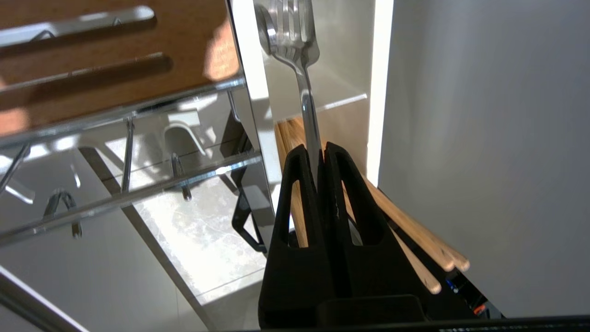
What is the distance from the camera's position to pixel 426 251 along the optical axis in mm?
175

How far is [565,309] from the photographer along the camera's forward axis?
0.417ft

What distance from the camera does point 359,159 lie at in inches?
7.76

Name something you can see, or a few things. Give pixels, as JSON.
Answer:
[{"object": "fork", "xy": [302, 87]}]

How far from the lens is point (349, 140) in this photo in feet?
0.66

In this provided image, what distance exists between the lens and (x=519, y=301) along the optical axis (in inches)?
5.91

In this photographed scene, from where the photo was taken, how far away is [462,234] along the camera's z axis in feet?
0.57

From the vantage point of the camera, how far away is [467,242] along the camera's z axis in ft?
0.57

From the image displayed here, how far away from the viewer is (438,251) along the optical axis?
170mm

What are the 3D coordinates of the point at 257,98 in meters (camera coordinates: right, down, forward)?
(-0.018, -0.036, 0.149)
